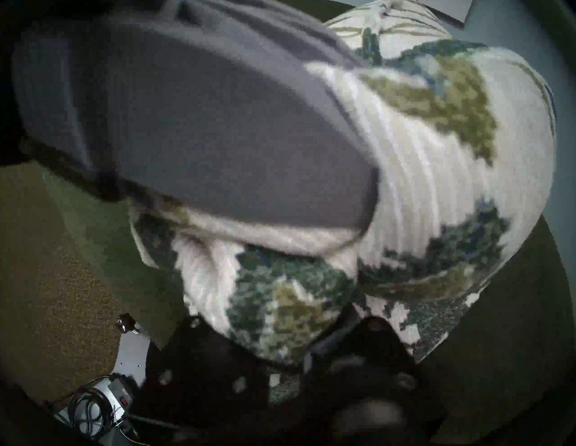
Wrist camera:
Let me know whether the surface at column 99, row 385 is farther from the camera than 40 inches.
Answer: no
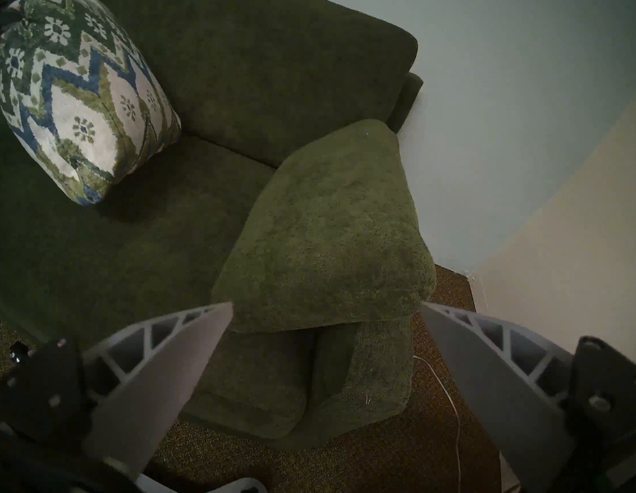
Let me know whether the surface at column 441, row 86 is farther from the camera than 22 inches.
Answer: yes
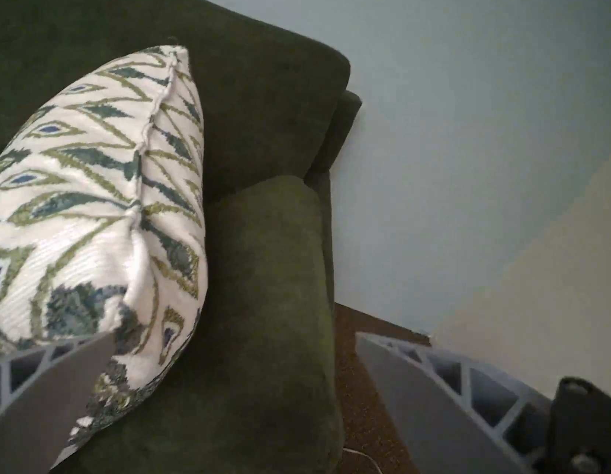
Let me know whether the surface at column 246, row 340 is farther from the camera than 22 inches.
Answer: no
